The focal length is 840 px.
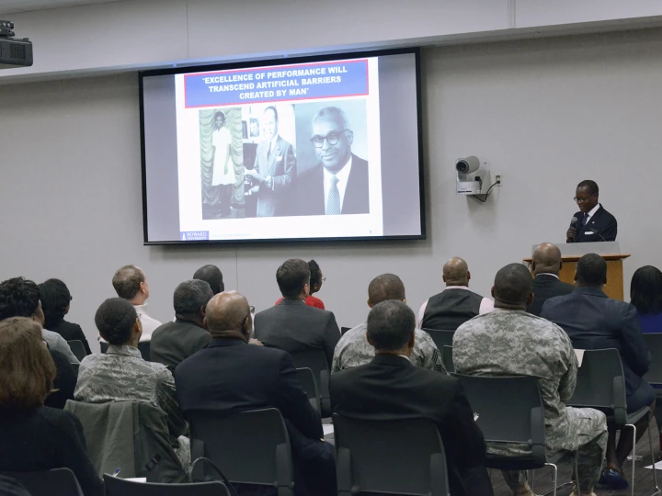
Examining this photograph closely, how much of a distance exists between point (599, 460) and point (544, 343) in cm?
76

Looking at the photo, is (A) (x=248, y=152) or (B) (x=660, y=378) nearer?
(B) (x=660, y=378)

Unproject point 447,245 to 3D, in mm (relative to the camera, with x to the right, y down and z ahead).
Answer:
(1087, -21, 7848)

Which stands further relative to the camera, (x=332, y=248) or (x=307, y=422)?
(x=332, y=248)

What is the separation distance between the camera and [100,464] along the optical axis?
3.09 metres

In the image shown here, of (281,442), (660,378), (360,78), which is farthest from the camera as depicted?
(360,78)

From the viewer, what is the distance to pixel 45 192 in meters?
9.56

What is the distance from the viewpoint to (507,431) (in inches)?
135

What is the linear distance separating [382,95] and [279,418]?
5342 millimetres

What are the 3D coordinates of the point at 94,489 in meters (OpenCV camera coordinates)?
(-0.69, 0.71, 2.47)

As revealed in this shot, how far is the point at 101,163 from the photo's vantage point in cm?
925

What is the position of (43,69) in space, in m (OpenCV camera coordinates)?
(-3.04, -1.89, 8.91)

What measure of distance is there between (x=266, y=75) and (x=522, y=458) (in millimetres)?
5745

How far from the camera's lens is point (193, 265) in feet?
29.2

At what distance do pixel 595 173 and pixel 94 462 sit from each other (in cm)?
547

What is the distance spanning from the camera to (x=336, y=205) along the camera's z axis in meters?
8.12

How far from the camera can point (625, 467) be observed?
479 centimetres

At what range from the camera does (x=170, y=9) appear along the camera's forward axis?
27.5ft

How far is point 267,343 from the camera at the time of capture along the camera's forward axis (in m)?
4.56

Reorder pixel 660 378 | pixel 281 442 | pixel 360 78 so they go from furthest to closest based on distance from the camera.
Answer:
pixel 360 78, pixel 660 378, pixel 281 442

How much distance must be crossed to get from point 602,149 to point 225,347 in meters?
5.11

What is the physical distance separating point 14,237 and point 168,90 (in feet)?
8.85
